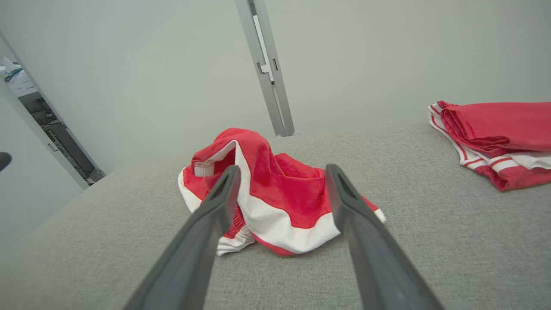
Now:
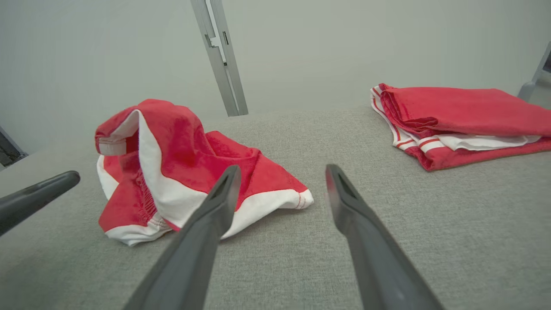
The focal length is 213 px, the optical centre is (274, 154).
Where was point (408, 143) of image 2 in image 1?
[477, 162]
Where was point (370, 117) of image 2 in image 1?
[431, 135]
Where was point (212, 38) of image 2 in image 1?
[263, 66]
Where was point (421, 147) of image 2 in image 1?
[492, 166]
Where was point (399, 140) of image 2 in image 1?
[467, 159]
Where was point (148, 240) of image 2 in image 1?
[234, 250]
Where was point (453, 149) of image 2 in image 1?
[529, 168]
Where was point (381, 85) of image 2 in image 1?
[440, 103]
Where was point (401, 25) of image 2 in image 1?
[453, 37]
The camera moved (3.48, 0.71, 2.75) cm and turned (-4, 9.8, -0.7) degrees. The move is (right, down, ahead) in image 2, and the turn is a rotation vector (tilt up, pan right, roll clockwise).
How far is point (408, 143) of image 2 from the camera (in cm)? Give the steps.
Same point in image 1: (477, 162)
Lens distortion: too large to triangulate
Depth ≈ 25.3 cm
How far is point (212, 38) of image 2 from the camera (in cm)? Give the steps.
Same point in image 1: (263, 66)
Lens distortion: small
With the camera's turn undone = (263, 66) rotated by (4, -9.8, 0.7) degrees = (226, 45)
Disparity in x = 226 - 212 = 14 px
Pixels from centre = 226 - 274 = -48 px
Depth = (focal length * move right - pixels from centre * move ahead) / disparity = (213 * 3.48 - (-48) * 2.75) / 14 = (741.24 - (-132)) / 14 = 873.24 / 14 = 62.4 cm
